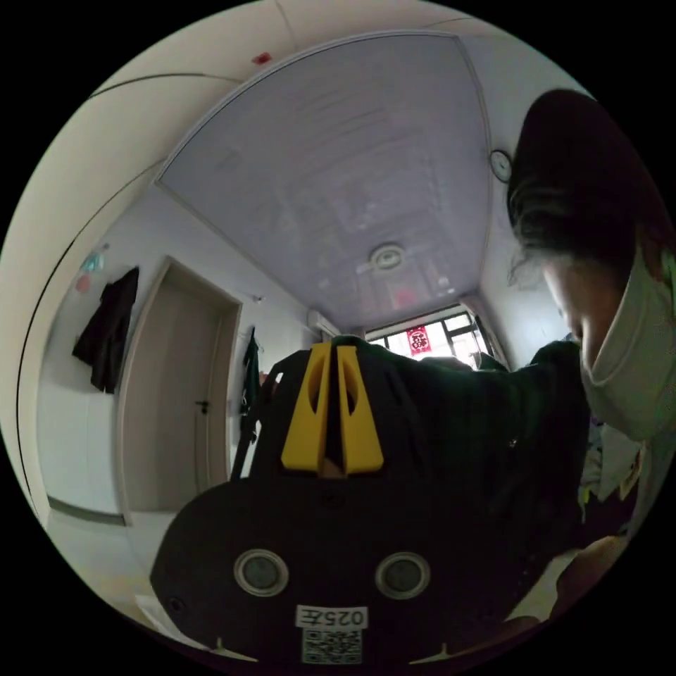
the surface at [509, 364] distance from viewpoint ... 337 centimetres.
